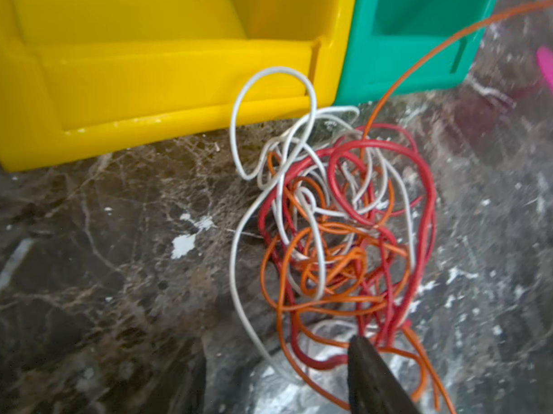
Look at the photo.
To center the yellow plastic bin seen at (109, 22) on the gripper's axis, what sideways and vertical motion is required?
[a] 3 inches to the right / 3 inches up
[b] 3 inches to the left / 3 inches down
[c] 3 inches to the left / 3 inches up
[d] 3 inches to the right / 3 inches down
c
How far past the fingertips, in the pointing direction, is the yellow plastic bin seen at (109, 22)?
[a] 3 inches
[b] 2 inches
a
